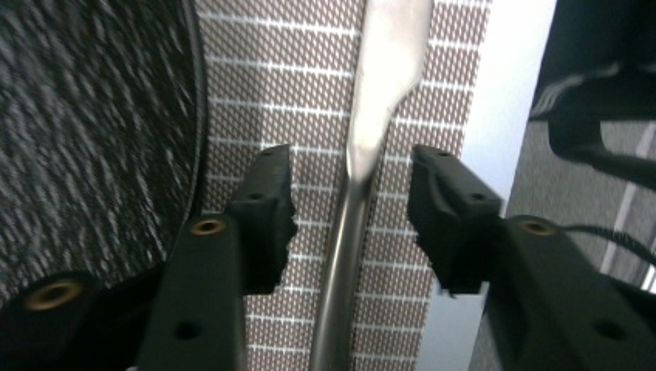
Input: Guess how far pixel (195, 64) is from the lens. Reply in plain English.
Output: Looking through the camera, pixel (195, 64) is about 0.090 m away.
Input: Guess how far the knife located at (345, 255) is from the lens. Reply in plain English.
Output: Looking through the camera, the knife located at (345, 255) is about 0.116 m away.
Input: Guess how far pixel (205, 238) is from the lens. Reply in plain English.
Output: Looking through the camera, pixel (205, 238) is about 0.070 m away.
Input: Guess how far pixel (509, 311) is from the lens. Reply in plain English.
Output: Looking through the camera, pixel (509, 311) is about 0.065 m away.
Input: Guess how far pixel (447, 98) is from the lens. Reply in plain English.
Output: Looking through the camera, pixel (447, 98) is about 0.109 m away.
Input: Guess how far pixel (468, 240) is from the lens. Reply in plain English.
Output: Looking through the camera, pixel (468, 240) is about 0.074 m away.
